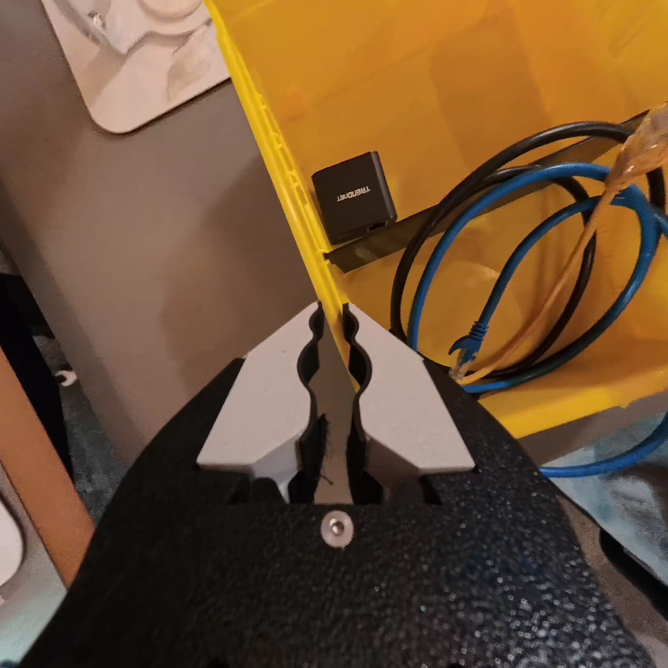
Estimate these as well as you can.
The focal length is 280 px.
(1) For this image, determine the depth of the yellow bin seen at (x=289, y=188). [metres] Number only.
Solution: 0.142
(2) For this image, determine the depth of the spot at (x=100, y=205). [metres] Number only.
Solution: 0.249
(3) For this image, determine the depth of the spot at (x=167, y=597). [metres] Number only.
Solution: 0.041
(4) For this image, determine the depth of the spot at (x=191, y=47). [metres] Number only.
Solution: 0.230
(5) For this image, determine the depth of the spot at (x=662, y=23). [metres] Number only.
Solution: 0.134
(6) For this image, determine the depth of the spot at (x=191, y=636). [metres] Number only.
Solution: 0.038
